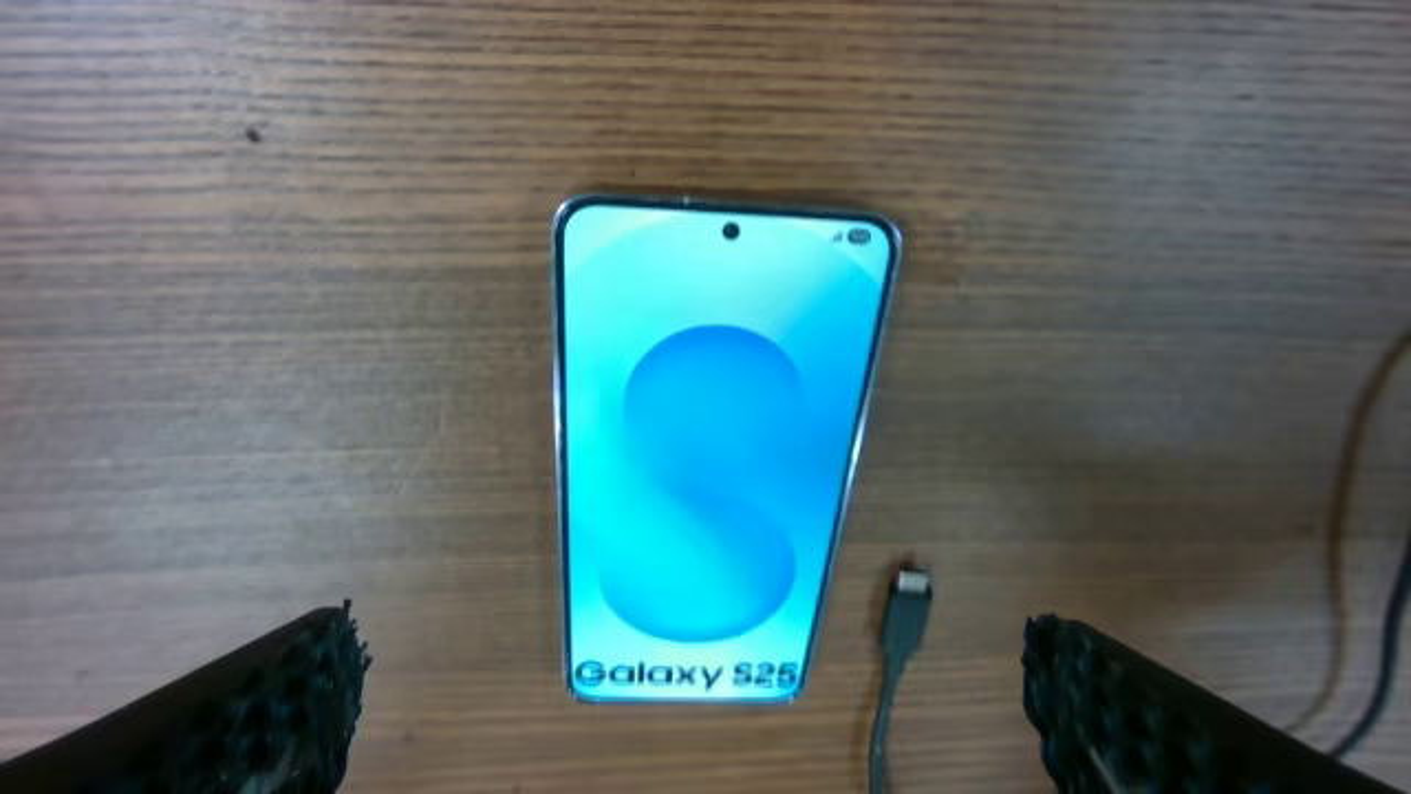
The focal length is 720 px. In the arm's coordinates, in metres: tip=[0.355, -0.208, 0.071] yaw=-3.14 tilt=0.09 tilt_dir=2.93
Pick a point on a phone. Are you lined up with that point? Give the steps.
Phone: at (717, 296)
Going straight down, the gripper lands at: (674, 400)
Offset right in the image ≈ 0.009 m
Offset up in the image ≈ 0.025 m
Image right, in the arm's axes = (cos(yaw), sin(yaw)) = (cos(-3.14), sin(-3.14)) = (-1.000, -0.002)
Image up, in the arm's axes = (-sin(yaw), cos(yaw)) = (0.002, -1.000)
Move = offset right × image right + offset up × image up = 0.009 × (-1.000, -0.002) + 0.025 × (0.002, -1.000) = (-0.009, -0.025) m
New position = tip + move = (0.355, -0.208) + (-0.009, -0.025) = (0.346, -0.233) m
Distance to move = √((-0.009)² + (-0.025)²) = 0.027 m
Lined up (within 0.02 m)? 0.027 ≥ 0.02, so no
